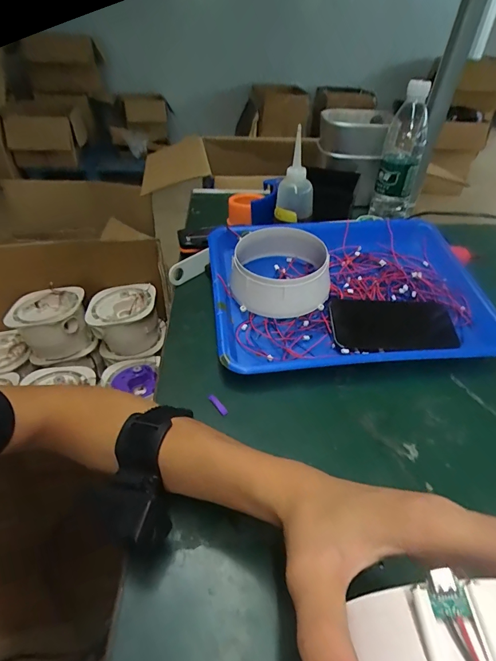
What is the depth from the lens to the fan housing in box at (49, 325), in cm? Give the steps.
Edge pixels: (4, 324), (84, 307)
Actual size across the line of sight: about 17.9 cm
Size in the image = sqrt((84 - 4)^2 + (324 - 307)^2) = 82 px
Focal length: about 380 px
Distance from the camera = focal length * actual size / size in the image = 380 * 17.9 / 82 = 83.0 cm
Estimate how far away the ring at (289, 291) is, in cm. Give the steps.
Edge pixels: (230, 276), (330, 277)
Actual size across the line of sight: about 12.8 cm
Size in the image = sqrt((330 - 230)^2 + (277 - 276)^2) = 100 px
Distance from the camera = focal length * actual size / size in the image = 380 * 12.8 / 100 = 48.6 cm
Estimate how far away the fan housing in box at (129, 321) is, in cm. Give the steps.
Edge pixels: (85, 321), (163, 322)
Actual size across the line of sight: about 17.5 cm
Size in the image = sqrt((163 - 85)^2 + (322 - 321)^2) = 78 px
Distance from the camera = focal length * actual size / size in the image = 380 * 17.5 / 78 = 85.3 cm
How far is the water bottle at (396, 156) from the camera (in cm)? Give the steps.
Edge pixels: (420, 79), (386, 218)
Actual size across the line of sight: about 24.1 cm
Size in the image = sqrt((420 - 386)^2 + (218 - 79)^2) = 143 px
Distance from the camera = focal length * actual size / size in the image = 380 * 24.1 / 143 = 64.0 cm
